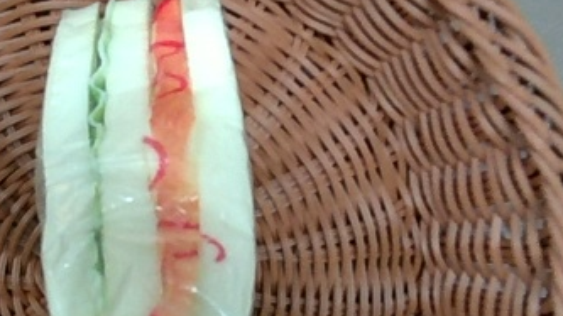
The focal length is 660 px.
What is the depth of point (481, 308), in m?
0.209
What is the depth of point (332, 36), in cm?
21.7
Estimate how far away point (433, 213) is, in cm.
22.1
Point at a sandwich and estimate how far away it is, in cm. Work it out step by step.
Location: (147, 212)
Opposite edges: (43, 271), (255, 258)
Apparent size = sqrt((255 - 43)**2 + (271 - 258)**2) = 212 px
Real size ~ 4.7 cm
Distance from the camera = focal length * real size / apparent size = 660 * 4.7 / 212 = 14.6 cm
